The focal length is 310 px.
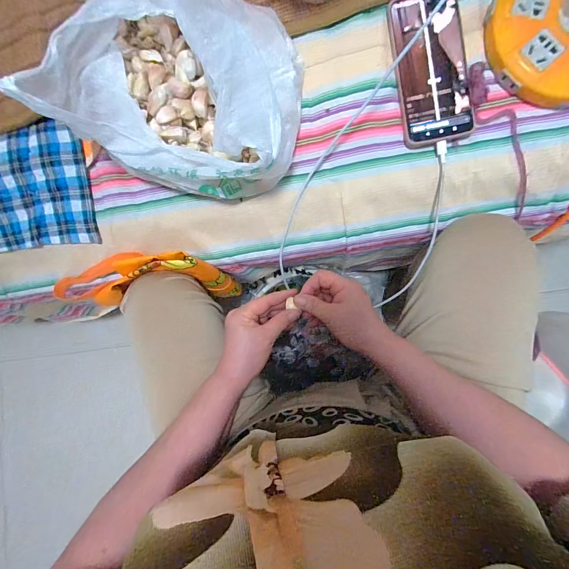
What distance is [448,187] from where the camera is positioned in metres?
0.382

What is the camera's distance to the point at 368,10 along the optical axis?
0.363 m

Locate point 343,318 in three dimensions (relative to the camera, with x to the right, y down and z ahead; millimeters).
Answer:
(69, 40, 364)

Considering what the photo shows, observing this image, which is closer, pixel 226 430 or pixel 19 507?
pixel 226 430

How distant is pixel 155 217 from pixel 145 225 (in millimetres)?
19

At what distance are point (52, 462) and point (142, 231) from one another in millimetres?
1097

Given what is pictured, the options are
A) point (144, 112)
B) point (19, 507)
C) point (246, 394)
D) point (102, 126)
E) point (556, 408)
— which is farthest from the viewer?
point (19, 507)

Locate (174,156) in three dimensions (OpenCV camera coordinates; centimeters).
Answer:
(-11.3, -13.2, 32.2)

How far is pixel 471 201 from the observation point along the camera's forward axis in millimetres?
397

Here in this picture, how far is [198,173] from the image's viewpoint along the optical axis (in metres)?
0.322

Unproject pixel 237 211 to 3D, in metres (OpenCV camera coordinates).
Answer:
(-0.060, -0.094, 0.401)

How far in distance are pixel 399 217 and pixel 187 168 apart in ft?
0.886

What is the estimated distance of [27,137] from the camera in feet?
1.317

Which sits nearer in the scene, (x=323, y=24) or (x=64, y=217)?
(x=323, y=24)

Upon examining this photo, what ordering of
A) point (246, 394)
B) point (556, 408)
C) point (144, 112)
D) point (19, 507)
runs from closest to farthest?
point (144, 112)
point (246, 394)
point (556, 408)
point (19, 507)

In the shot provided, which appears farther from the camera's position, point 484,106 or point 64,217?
point 64,217

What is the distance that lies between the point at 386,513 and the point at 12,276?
56.7 cm

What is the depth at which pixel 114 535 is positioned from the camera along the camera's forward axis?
0.844ft

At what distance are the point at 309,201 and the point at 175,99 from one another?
190 millimetres

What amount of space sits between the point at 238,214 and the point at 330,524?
331 mm

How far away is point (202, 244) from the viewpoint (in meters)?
0.424

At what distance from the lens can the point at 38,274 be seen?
0.471m

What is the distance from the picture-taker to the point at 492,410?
0.299 metres
